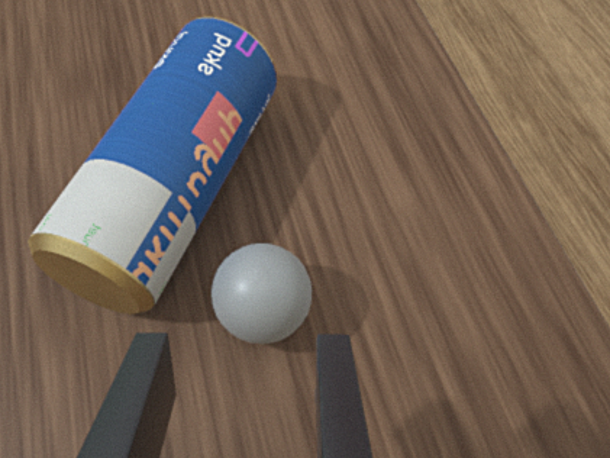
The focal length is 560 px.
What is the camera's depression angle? 59 deg
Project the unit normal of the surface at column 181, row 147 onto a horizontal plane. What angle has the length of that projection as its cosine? 57 deg
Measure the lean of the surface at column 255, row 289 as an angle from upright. 69 deg
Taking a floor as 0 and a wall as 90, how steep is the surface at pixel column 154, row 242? 57 deg
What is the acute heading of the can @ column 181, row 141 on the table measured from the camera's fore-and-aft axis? 17 deg
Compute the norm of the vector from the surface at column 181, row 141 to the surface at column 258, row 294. 0.07 meters
